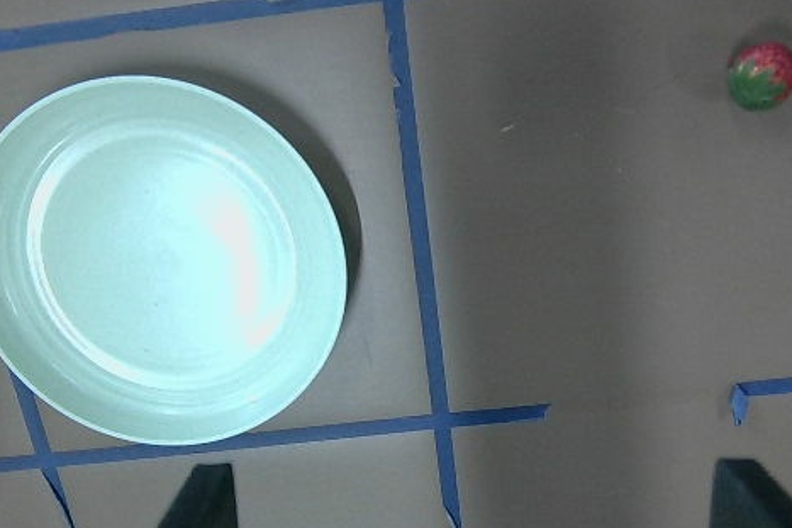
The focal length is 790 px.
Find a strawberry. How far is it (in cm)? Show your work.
Location: (765, 70)
Edge pixels: (741, 53), (785, 97)
Size in pixels = √((785 − 741)² + (97 − 53)²) = 62 px
True size ≈ 2.9 cm
Depth = focal length × true size / size in pixels = 790 × 2.9 / 62 = 37.0 cm
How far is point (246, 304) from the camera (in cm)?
43.1
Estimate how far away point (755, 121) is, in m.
0.401
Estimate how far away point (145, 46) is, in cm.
39.5
